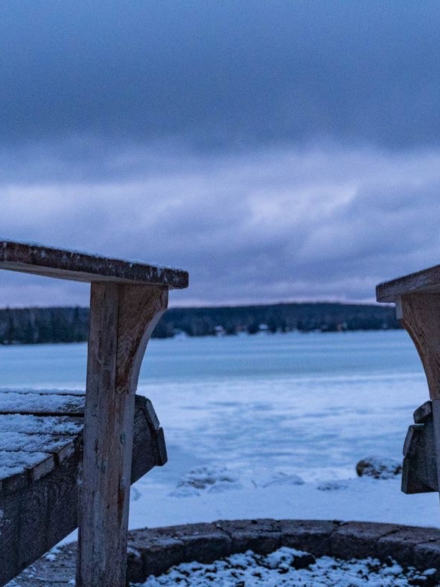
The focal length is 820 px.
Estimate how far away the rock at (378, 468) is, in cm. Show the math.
Edge pixels: (355, 466), (401, 471)
True span: about 39.3 cm
Apparent span = sqrt((401 - 355)^2 + (471 - 466)^2) = 46 px
Depth = focal length * true span / apparent span = 820 * 39.3 / 46 = 700.6 cm
